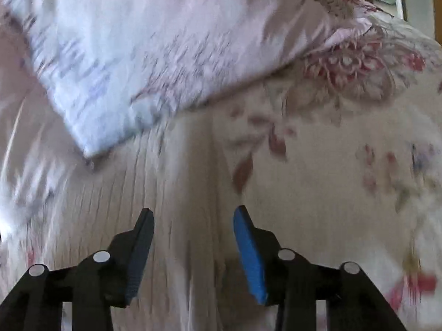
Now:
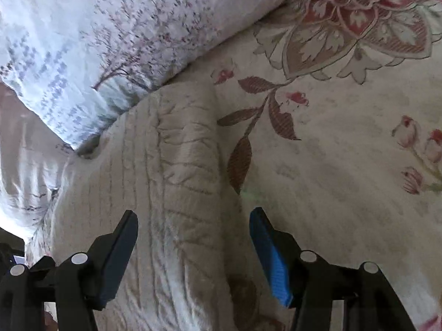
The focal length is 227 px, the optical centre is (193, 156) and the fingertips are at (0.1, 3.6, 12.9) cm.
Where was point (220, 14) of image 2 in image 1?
[242, 66]
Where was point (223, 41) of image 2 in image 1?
[239, 87]
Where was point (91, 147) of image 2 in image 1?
[103, 156]
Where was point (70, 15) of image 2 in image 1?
[127, 35]
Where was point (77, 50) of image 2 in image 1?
[125, 66]
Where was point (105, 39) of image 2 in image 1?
[152, 63]
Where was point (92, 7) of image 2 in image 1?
[148, 36]
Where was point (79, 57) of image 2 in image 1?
[125, 72]
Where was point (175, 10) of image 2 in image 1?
[211, 55]
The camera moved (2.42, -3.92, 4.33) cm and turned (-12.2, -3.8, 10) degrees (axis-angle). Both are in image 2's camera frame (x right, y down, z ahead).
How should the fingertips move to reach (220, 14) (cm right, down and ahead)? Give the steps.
Same point in image 1: (242, 66)
Lens distortion: too large to triangulate
Depth by eye ≈ 15.3 cm
Right of the camera ≈ 2.1 cm
Down from the camera ≈ -11.2 cm
From the fingertips = (right, down, depth) - fingertips = (2.1, -11.2, 15.3) - (0.1, 3.6, 12.9) = (2.0, -14.8, 2.4) cm
Between the fingers? no
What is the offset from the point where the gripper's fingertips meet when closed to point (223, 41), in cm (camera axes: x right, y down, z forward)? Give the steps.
Same point in image 1: (239, 87)
Lens distortion: too large to triangulate
Depth by eye ≈ 18.7 cm
Right of the camera ≈ 2.7 cm
Down from the camera ≈ -10.5 cm
From the fingertips = (right, down, depth) - fingertips = (2.7, -10.5, 18.7) - (0.1, 3.6, 12.9) = (2.6, -14.1, 5.8) cm
Between the fingers? no
